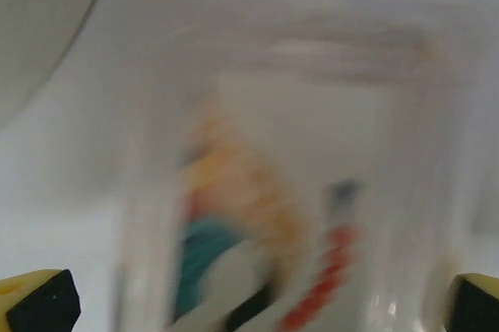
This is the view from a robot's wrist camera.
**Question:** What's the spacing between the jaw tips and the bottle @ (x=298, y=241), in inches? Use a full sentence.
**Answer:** The gap from the gripper tips to the bottle @ (x=298, y=241) is around 0.9in.

